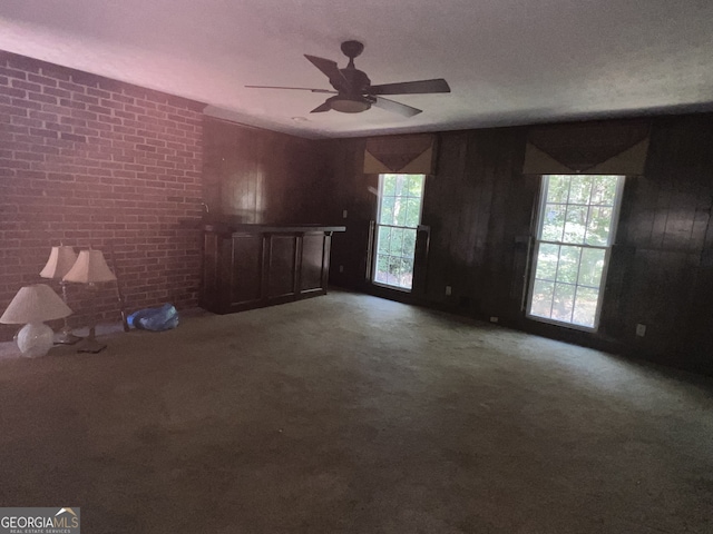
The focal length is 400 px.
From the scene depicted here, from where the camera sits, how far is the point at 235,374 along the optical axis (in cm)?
311

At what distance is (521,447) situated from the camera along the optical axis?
7.83 ft

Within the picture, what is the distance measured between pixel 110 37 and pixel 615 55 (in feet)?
11.1

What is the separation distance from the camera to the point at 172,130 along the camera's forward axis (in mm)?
4410

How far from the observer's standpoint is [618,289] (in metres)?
4.21

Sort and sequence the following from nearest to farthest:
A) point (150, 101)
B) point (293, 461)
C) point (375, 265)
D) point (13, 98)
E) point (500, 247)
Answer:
point (293, 461)
point (13, 98)
point (150, 101)
point (500, 247)
point (375, 265)

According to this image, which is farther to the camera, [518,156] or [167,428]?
[518,156]

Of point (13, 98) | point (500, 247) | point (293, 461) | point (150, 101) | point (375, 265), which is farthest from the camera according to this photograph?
point (375, 265)

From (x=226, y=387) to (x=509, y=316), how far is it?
3535 mm

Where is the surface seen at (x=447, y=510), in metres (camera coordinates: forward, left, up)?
(1.85, -0.42, -1.13)

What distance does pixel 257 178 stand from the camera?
5902mm

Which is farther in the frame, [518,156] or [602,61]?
[518,156]

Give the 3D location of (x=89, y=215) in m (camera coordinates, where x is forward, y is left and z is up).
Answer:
(3.89, 2.61, 0.51)

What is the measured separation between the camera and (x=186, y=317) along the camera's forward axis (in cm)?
449

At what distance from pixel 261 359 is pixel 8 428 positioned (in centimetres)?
166

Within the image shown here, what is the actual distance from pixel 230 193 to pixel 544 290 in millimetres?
4273

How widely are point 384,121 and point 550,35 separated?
283 cm

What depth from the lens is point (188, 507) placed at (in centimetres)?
175

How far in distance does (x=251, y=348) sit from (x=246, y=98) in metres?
2.60

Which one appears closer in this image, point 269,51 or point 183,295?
point 269,51

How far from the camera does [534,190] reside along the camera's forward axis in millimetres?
4664

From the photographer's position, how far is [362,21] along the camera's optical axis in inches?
90.4

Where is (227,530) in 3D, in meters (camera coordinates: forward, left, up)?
(1.64, 0.53, -1.09)
